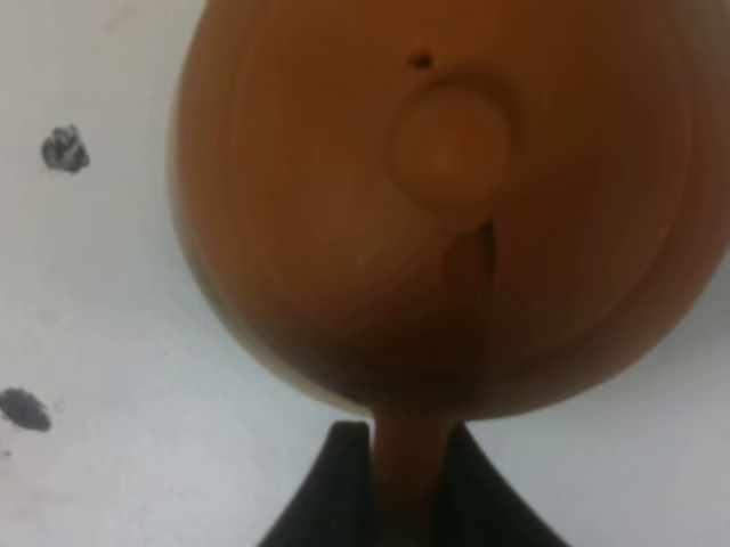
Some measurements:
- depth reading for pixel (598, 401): 6.3 inches
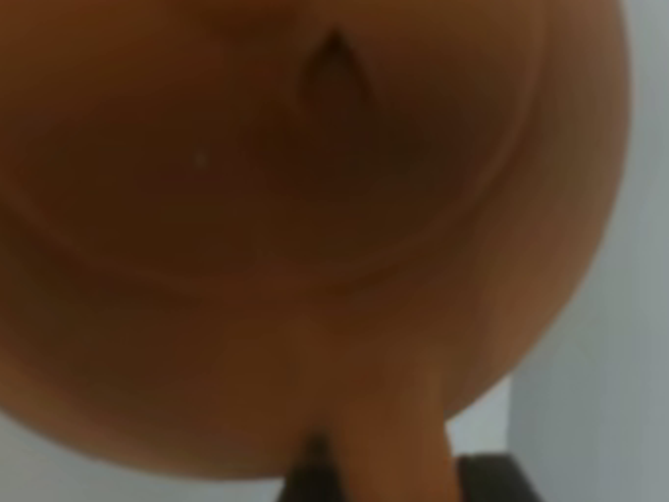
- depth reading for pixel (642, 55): 13.4 inches
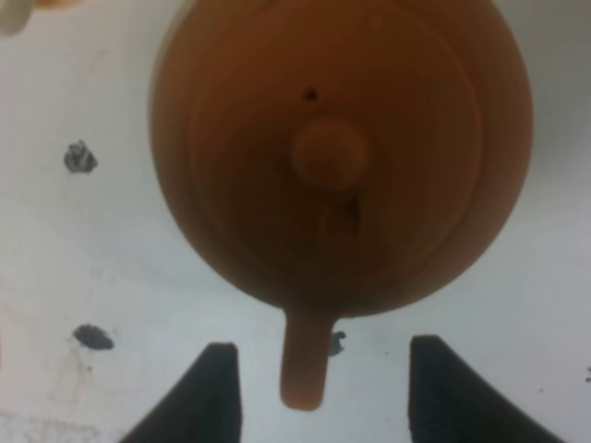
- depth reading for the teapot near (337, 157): 4.1 inches
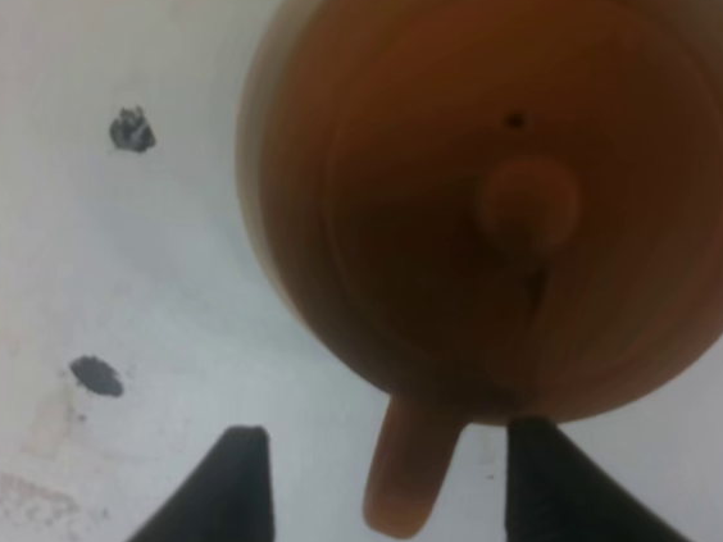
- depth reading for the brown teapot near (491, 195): 4.2 inches
